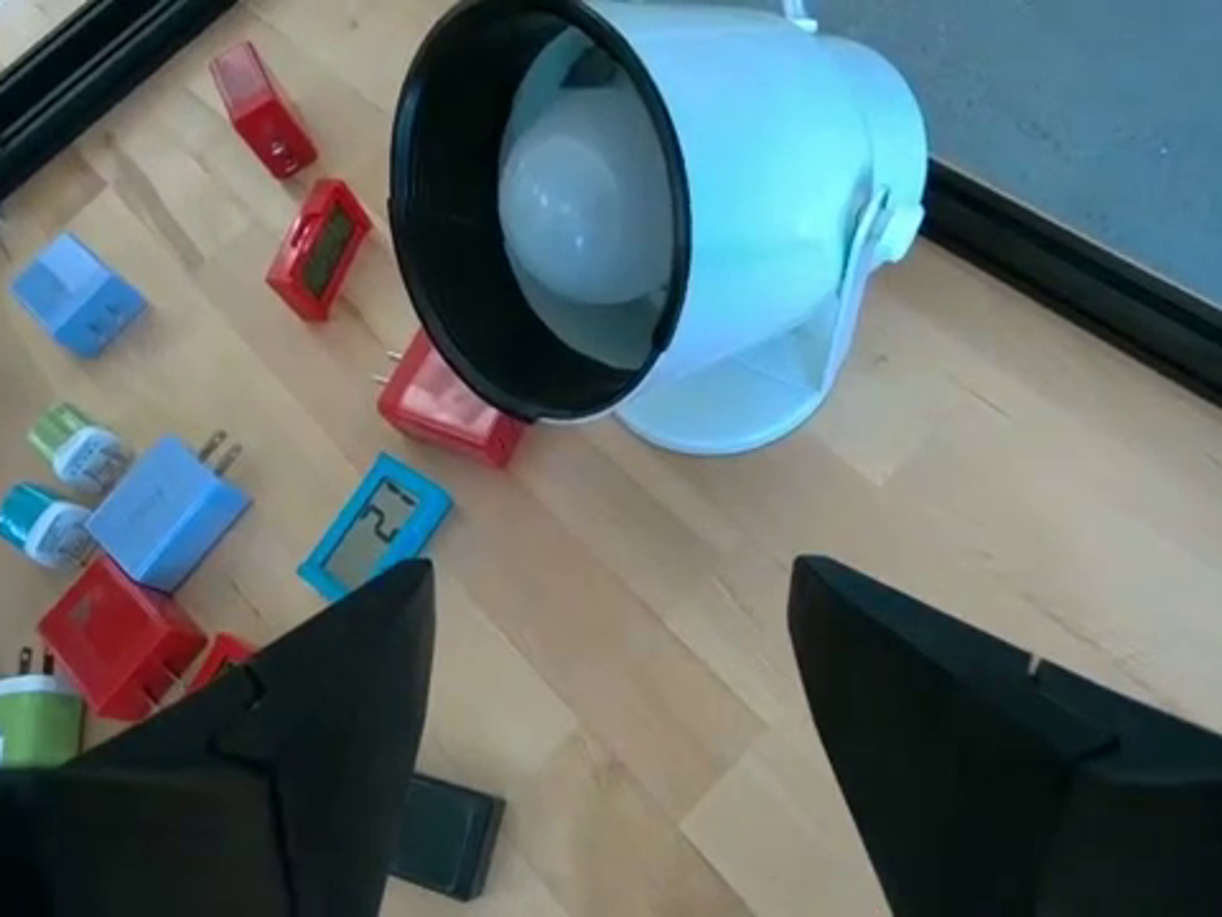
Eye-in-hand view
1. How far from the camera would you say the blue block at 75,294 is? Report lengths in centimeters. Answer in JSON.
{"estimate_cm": 42.7}
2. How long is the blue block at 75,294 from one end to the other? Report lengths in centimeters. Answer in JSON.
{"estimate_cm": 6.1}
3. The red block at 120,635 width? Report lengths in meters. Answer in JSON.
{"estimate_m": 0.063}
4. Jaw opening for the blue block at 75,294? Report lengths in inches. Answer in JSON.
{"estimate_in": 1.7}
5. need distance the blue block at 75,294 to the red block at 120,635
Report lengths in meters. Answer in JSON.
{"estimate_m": 0.192}
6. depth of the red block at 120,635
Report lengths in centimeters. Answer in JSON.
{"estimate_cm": 34.3}
